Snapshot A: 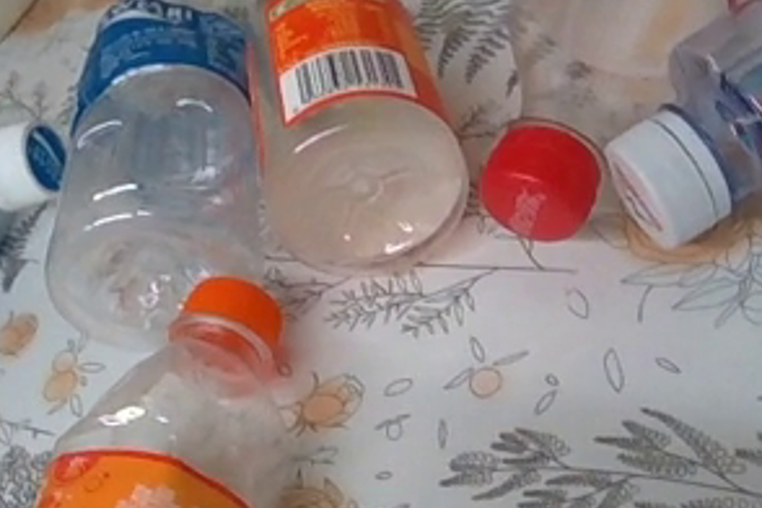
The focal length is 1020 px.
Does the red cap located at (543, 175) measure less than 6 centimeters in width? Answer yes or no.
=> Yes.
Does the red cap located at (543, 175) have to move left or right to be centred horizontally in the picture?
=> left
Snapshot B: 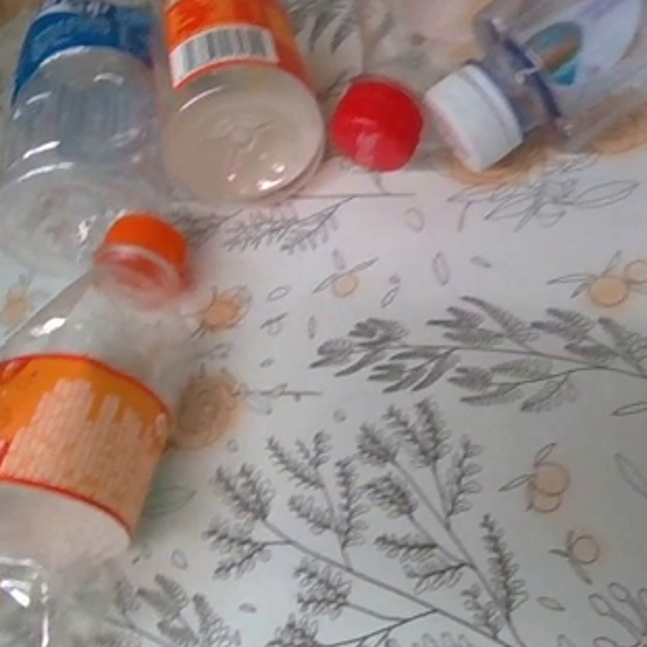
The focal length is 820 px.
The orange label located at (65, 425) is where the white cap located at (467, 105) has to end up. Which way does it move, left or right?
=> left
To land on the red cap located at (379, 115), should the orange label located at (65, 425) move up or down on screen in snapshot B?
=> up
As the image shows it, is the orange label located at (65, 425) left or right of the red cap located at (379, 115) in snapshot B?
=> left
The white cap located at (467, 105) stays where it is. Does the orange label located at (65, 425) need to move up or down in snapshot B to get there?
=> up
